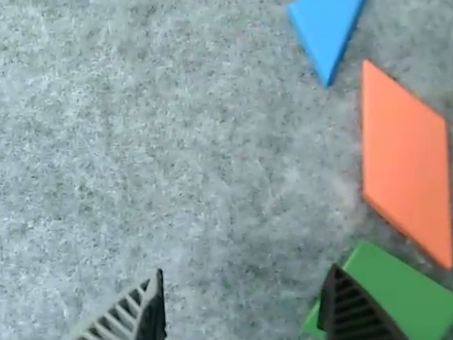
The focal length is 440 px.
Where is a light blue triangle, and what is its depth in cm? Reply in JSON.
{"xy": [323, 18], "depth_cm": 15.9}
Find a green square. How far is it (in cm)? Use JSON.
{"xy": [426, 309], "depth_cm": 13.5}
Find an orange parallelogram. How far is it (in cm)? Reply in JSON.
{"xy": [406, 178], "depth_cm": 14.3}
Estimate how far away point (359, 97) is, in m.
0.16
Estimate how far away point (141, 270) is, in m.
0.17
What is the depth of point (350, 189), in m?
0.15
